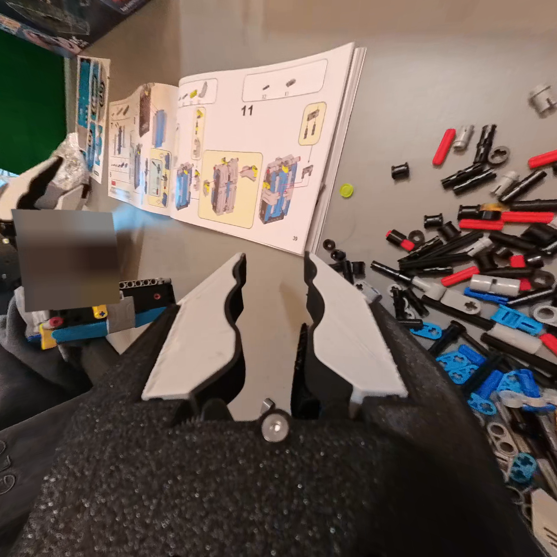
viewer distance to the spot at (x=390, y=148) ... 134 mm
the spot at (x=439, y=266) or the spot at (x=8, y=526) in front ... The spot at (x=439, y=266)
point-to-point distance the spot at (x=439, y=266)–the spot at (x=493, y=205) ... 34 mm
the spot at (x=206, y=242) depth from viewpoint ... 239 mm
